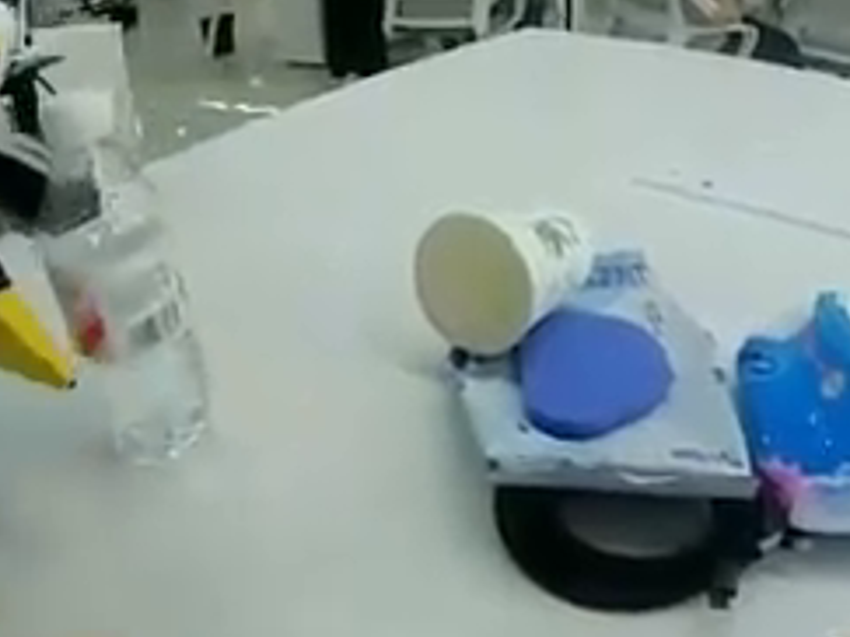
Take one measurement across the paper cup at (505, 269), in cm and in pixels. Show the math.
Real span ~ 6.6 cm
Opposite edges: (505, 215), (505, 351)
Span in the image = 351 - 215 = 136 px
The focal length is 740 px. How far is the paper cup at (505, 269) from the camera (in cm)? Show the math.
Distance = focal length * real span / span in the image = 740 * 6.6 / 136 = 35.9 cm
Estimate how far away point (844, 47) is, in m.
2.678
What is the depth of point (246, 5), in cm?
464.9
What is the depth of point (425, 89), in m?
0.878
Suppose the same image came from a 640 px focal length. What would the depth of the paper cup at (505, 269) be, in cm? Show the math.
Distance = focal length * real span / span in the image = 640 * 6.6 / 136 = 31.1 cm
